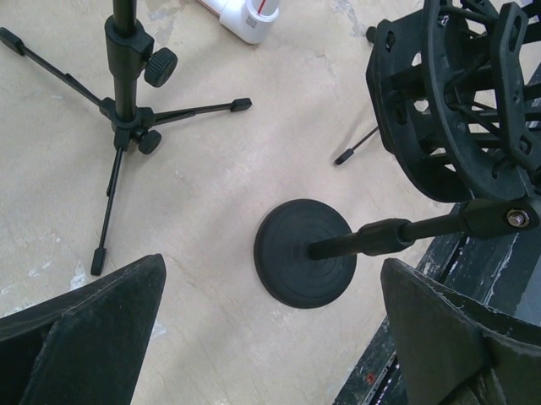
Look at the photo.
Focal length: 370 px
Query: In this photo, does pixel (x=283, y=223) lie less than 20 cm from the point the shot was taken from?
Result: No.
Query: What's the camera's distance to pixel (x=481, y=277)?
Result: 44.7 cm.
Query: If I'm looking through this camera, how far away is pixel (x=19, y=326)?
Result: 7.8 cm.
